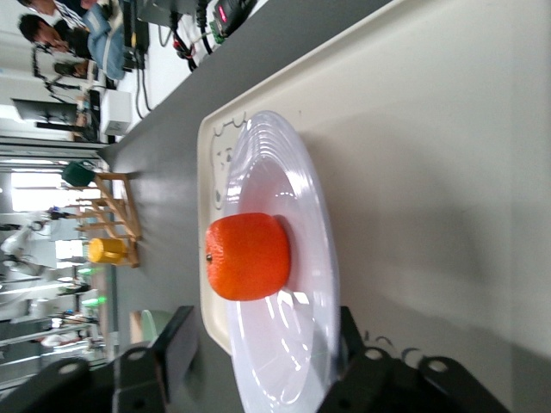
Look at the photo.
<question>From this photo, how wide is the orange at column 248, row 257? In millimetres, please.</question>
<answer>57mm.</answer>
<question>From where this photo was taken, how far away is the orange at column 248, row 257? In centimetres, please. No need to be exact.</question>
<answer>22cm.</answer>
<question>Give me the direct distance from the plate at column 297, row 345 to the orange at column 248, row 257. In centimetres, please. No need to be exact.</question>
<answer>7cm.</answer>
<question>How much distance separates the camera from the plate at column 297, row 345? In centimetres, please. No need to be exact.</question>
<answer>22cm.</answer>
